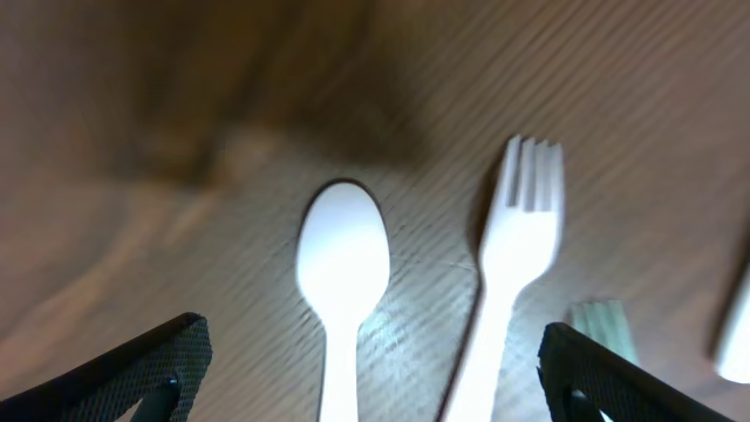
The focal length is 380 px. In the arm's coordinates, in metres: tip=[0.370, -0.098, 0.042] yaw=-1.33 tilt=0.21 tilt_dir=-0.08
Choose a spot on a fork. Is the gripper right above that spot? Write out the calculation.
Fork: pixel (522, 236)
Where the gripper would land: (362, 273)
Gap right in the image ~ 0.055 m
Gap up in the image ~ 0.016 m
Image right, in the arm's axes = (cos(yaw), sin(yaw)) = (cos(-1.33), sin(-1.33)) = (0.238, -0.971)
Image up, in the arm's axes = (-sin(yaw), cos(yaw)) = (0.971, 0.238)
Move = gap right * image right + gap up * image up = 0.055 * (0.238, -0.971) + 0.016 * (0.971, 0.238) = (0.029, -0.050) m
Goal = tip + move = (0.370, -0.098) + (0.029, -0.050) = (0.399, -0.148) m
Distance to move = sqrt(0.029**2 + (-0.050)**2) = 0.058 m
Lined up (within 0.02 m)? 0.058 >= 0.02, so no
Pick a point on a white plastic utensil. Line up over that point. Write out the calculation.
White plastic utensil: pixel (342, 247)
Where the gripper would land: (362, 273)
Gap right in the image ~ -0.008 m
Gap up in the image ~ 0.010 m
Image right, in the arm's axes = (cos(yaw), sin(yaw)) = (cos(-1.33), sin(-1.33)) = (0.238, -0.971)
Image up, in the arm's axes = (-sin(yaw), cos(yaw)) = (0.971, 0.238)
Move = gap right * image right + gap up * image up = -0.008 * (0.238, -0.971) + 0.010 * (0.971, 0.238) = (0.008, 0.010) m
Goal = tip + move = (0.370, -0.098) + (0.008, 0.010) = (0.378, -0.088) m
Distance to move = sqrt(0.008**2 + 0.010**2) = 0.013 m
Lined up already (within 0.02 m)? 0.013 < 0.02, so yes
